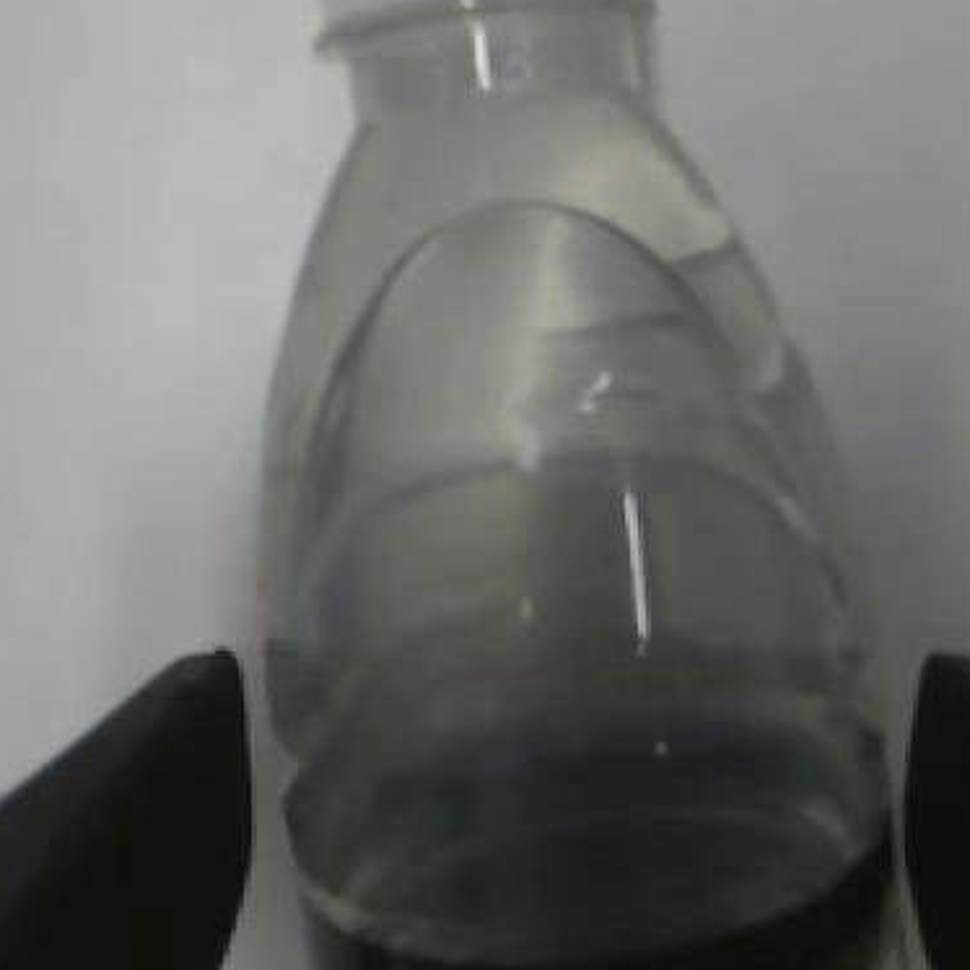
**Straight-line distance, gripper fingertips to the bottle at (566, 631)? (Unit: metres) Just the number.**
0.023

